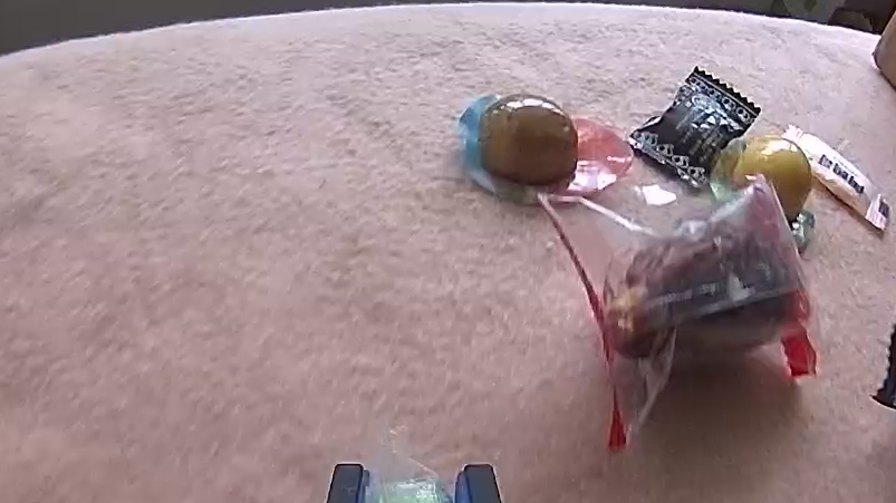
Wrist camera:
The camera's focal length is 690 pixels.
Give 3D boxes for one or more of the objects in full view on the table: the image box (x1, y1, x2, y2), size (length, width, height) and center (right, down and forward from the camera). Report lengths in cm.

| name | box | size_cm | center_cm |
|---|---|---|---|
| clear plastic snack package | [540, 176, 817, 448] | [7.4, 5.6, 3.3] | [5.1, 0.2, 15.8] |

